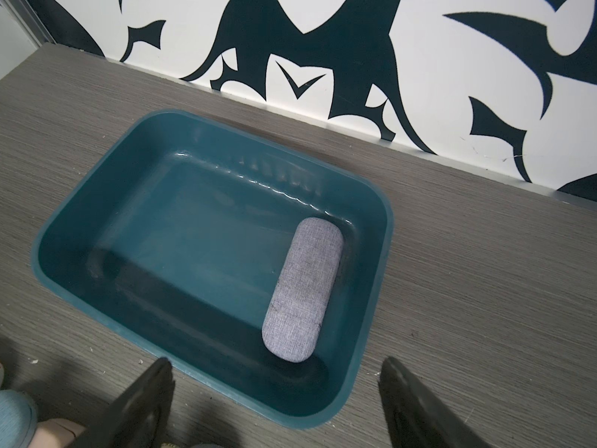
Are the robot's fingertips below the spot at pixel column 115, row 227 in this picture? yes
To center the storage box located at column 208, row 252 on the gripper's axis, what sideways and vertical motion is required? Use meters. left by 0.098, down by 0.088
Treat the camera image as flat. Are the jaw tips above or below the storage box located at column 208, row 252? below
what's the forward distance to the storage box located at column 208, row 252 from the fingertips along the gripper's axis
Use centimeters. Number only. 21.6
